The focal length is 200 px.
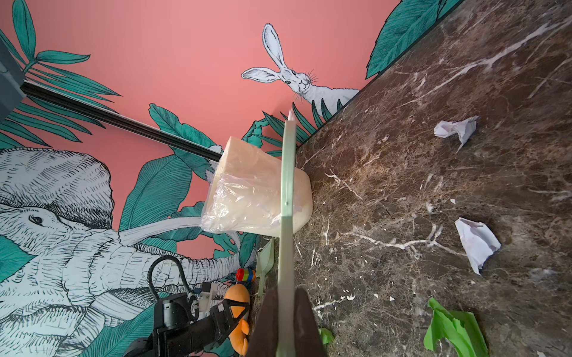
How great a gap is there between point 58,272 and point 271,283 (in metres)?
0.667

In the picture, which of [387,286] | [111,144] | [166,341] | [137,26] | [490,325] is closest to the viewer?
[490,325]

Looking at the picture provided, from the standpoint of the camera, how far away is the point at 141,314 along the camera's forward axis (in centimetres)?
68.9

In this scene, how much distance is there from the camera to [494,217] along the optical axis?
235 millimetres

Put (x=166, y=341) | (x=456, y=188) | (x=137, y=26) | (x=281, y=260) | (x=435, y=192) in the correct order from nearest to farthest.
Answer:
(x=281, y=260)
(x=456, y=188)
(x=435, y=192)
(x=166, y=341)
(x=137, y=26)

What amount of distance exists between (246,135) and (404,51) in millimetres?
579

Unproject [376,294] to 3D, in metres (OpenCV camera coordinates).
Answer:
(0.157, 0.171, 0.339)

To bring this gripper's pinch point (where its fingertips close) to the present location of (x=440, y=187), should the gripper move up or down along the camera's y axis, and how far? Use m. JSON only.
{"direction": "up", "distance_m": 0.048}

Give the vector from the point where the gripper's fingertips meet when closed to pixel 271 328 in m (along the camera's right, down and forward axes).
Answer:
(-0.003, -0.004, -0.025)

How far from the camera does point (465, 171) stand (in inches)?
10.75

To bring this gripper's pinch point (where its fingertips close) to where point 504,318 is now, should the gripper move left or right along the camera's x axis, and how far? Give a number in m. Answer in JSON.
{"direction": "right", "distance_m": 0.230}

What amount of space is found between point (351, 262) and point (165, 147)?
87.7 cm

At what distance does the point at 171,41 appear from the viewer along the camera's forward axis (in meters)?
0.529

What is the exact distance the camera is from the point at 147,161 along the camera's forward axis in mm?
837

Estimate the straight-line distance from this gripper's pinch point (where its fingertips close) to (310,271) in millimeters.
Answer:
450

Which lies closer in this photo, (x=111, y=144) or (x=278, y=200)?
(x=278, y=200)

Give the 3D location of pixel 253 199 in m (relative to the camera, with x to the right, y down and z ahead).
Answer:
(-0.068, 0.029, 0.459)

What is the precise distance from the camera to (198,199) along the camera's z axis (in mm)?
895

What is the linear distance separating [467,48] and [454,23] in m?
0.068

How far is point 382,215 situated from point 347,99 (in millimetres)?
377

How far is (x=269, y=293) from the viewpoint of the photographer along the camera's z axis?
0.088 metres

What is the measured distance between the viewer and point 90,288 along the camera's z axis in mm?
649

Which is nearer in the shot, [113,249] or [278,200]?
[278,200]

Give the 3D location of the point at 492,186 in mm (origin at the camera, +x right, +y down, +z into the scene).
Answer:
(255, 1, 244)

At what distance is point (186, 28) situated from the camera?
497mm

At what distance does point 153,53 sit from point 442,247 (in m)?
0.782
